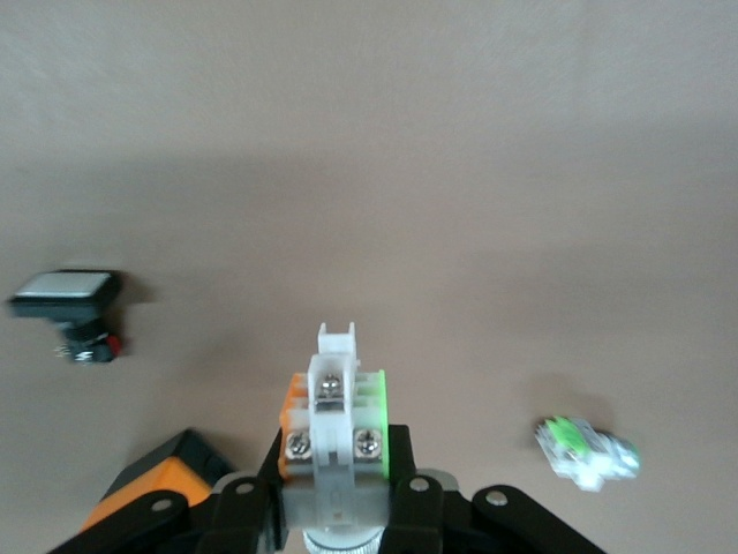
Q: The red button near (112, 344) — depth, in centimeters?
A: 29.2 cm
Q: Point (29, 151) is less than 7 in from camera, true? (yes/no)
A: no
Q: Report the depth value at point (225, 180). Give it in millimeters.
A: 261 mm
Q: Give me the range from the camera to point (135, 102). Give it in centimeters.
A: 24.5 cm
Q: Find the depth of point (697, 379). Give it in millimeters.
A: 314 mm
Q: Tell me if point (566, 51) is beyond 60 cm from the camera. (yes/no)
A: no
